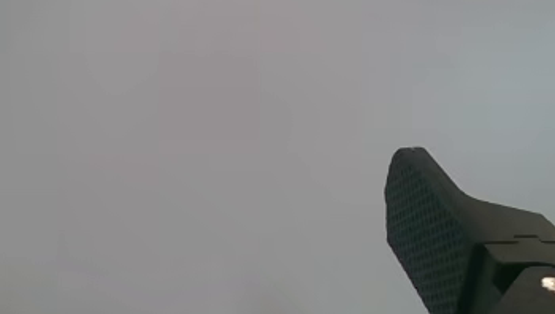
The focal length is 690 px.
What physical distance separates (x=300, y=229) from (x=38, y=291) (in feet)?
0.35

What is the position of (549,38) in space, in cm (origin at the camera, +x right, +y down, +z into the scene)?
(12.1, -5.5, 34.8)

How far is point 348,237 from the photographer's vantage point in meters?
0.29

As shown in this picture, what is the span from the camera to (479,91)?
330 mm

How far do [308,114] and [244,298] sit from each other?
0.09 m

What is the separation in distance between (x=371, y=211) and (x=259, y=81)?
76 mm

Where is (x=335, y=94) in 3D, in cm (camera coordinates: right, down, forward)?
(2.4, -2.8, 32.2)

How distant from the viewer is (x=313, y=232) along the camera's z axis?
29.0 centimetres

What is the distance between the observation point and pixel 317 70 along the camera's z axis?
32.7 centimetres

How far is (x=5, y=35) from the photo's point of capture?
0.32 m

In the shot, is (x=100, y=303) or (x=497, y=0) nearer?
(x=100, y=303)

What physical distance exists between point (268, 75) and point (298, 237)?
0.259 ft

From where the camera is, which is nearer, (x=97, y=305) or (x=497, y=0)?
(x=97, y=305)

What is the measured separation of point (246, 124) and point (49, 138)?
8.8 centimetres

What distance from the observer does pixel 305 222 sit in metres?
0.29

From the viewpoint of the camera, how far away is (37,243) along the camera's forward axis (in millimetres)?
272

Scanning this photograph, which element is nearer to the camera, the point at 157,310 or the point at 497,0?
the point at 157,310

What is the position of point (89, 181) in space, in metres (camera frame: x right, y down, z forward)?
(-0.080, 0.011, 0.287)

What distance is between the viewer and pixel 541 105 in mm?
330

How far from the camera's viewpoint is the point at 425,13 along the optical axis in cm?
34.9
